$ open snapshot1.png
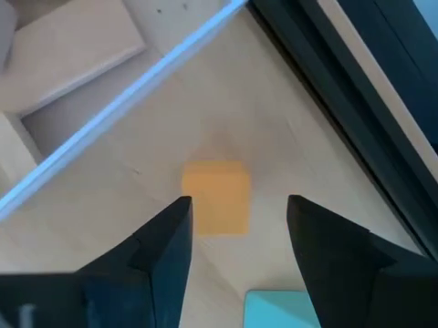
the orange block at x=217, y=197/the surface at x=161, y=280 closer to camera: the surface at x=161, y=280
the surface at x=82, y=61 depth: 5.0 inches
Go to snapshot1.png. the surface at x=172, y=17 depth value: 5.3 inches
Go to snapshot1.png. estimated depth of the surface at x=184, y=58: 5.6 inches
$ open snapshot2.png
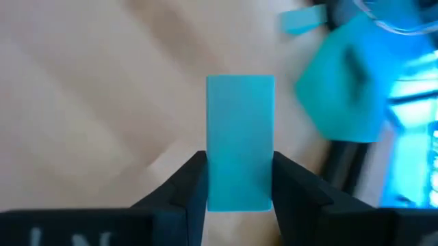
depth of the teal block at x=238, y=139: 3.7 inches
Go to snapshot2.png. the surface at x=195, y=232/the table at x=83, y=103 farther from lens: the table at x=83, y=103
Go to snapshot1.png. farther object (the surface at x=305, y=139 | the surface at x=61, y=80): the surface at x=305, y=139
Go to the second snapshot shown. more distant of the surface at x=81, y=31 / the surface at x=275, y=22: the surface at x=275, y=22
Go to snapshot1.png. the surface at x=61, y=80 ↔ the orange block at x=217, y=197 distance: 3.4 inches
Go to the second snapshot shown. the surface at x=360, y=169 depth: 12.8 inches
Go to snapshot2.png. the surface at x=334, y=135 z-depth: 12.8 inches
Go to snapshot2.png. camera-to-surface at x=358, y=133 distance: 12.3 inches
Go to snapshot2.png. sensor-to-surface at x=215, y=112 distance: 3.7 inches
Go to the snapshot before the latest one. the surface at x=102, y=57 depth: 5.1 inches
